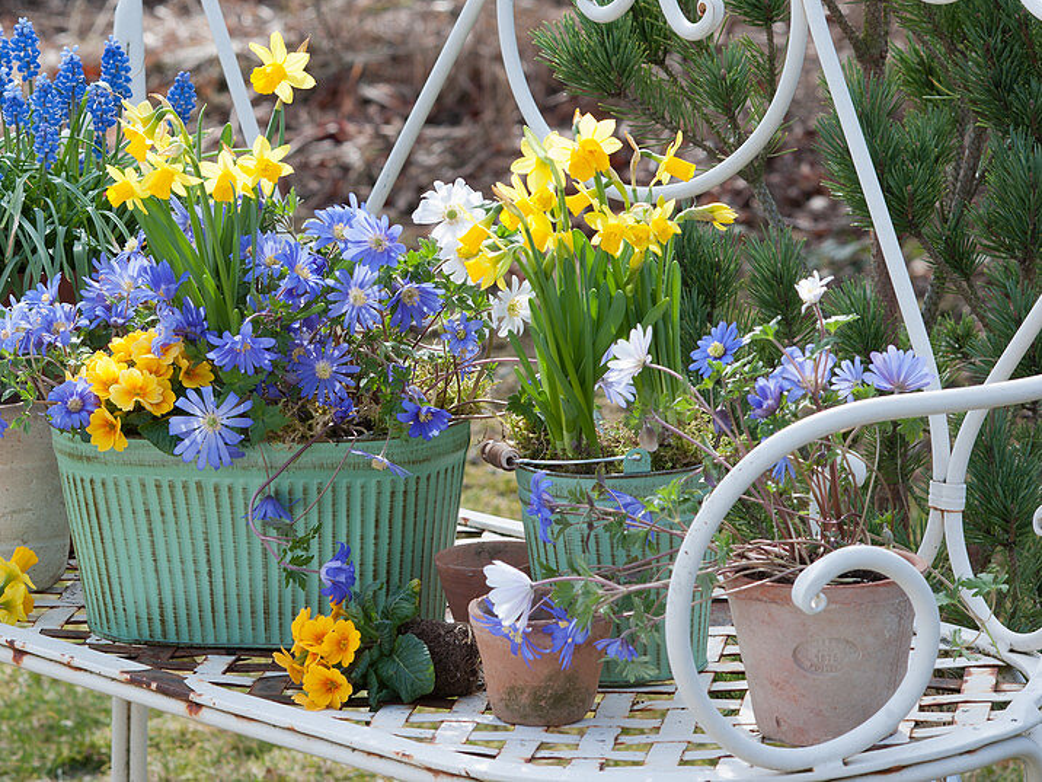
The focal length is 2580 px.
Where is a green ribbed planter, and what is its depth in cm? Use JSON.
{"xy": [210, 548], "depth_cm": 173.5}
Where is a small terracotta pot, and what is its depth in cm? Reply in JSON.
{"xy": [821, 654], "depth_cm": 155.0}
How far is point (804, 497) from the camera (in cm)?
163.2
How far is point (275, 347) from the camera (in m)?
1.697
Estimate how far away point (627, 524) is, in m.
1.604
